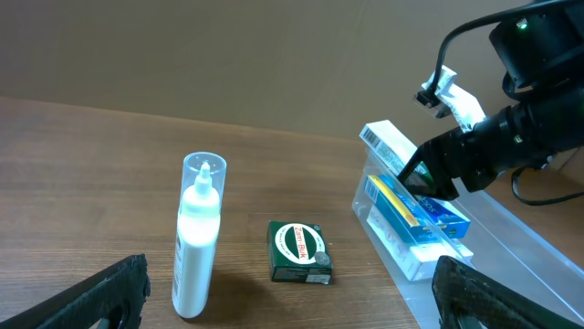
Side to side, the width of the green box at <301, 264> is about 6.4 cm.
